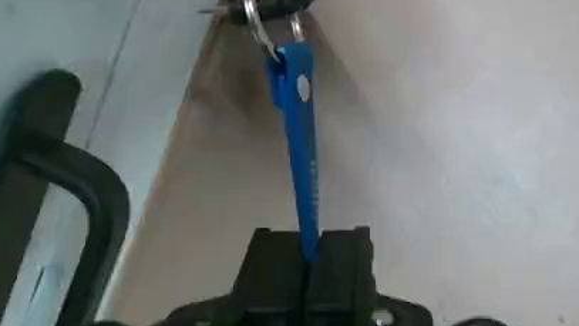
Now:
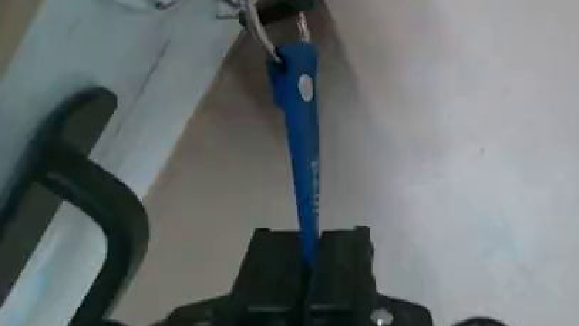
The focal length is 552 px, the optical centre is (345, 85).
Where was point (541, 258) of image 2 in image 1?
[544, 194]
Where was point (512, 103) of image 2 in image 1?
[489, 46]
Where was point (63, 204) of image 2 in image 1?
[49, 187]
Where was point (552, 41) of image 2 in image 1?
out of view
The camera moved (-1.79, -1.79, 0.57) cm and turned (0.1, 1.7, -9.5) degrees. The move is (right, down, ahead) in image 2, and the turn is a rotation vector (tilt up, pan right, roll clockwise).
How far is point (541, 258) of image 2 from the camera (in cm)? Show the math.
Match in image 1: (544, 194)
Lens distortion: small
With the camera's turn undone = (544, 194) rotated by (-0.1, -1.7, 9.5) degrees = (505, 224)
Shift in x = 505 − 541 = -36 px
Pixels from centre = 505 − 345 = 160 px
Depth = (focal length × move right − pixels from centre × move ahead) / shift = (552 × (-1.79) − 160 × 0.57) / (-36) = (-988.08 − 91.2) / (-36) = -1079.28 / (-36) = 30.0 cm
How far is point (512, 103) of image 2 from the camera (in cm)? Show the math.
Match in image 1: (489, 46)
Lens distortion: small
With the camera's turn undone = (489, 46) rotated by (-0.1, -1.7, 9.5) degrees = (476, 70)
Shift in x = 476 − 512 = -36 px
Pixels from centre = 476 − 345 = 131 px
Depth = (focal length × move right − pixels from centre × move ahead) / shift = (552 × (-1.79) − 131 × 0.57) / (-36) = (-988.08 − 74.67) / (-36) = -1062.75 / (-36) = 29.5 cm
